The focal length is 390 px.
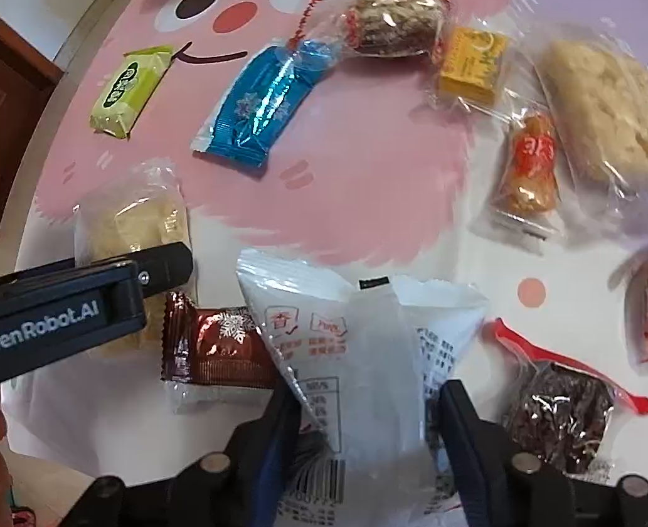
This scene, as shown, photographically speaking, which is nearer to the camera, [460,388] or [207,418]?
[460,388]

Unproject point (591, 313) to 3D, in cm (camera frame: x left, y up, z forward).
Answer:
(-10.7, -1.9, 12.6)

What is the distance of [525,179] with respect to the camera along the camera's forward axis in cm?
12.9

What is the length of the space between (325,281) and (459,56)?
0.386 feet

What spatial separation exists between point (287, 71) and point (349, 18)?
1.56 inches

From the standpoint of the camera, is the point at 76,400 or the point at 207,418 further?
the point at 76,400

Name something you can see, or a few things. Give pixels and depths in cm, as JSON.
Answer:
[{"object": "white printed packet", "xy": [367, 359], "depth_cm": 10.1}, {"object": "red-edged wrapper", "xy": [563, 412], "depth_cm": 10.9}, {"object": "brown wrapped bar", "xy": [217, 351], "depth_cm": 14.3}]

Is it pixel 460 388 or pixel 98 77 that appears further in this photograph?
pixel 98 77

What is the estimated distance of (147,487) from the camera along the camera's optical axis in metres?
0.071

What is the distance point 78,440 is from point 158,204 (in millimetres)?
148

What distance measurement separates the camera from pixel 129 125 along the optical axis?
8.28 inches

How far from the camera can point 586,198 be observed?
0.131 metres

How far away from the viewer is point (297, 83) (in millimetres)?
171

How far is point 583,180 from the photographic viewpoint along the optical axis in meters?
0.128

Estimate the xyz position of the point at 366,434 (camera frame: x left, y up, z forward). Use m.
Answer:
(-0.011, -0.045, 0.094)

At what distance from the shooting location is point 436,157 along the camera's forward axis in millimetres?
158

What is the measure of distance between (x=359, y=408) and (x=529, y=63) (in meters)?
0.178

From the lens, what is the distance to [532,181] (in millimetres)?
127
